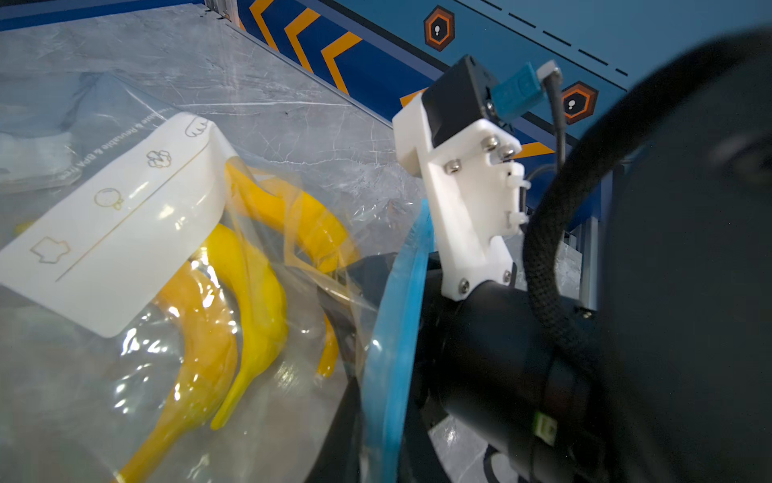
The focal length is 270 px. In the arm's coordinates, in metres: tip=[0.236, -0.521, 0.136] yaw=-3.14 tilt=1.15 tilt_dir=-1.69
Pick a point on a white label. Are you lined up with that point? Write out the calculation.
White label: at (95, 259)
Going straight down, the gripper lands at: (333, 424)
Error right in the image ≈ -0.148 m
Error up in the image ≈ 0.064 m
Image right, in the arm's axes = (cos(yaw), sin(yaw)) = (cos(-3.14), sin(-3.14)) = (-1.000, -0.002)
Image up, in the arm's axes = (-sin(yaw), cos(yaw)) = (0.002, -1.000)
Move = error right · image right + error up · image up = -0.148 · (-1.000, -0.002) + 0.064 · (0.002, -1.000) = (0.148, -0.064) m
New position = tip + move = (0.236, -0.521) + (0.148, -0.064) = (0.384, -0.585) m
Distance to move = √(0.148² + (-0.064)²) = 0.161 m
Lined up (within 0.02 m)? 0.161 ≥ 0.02, so no
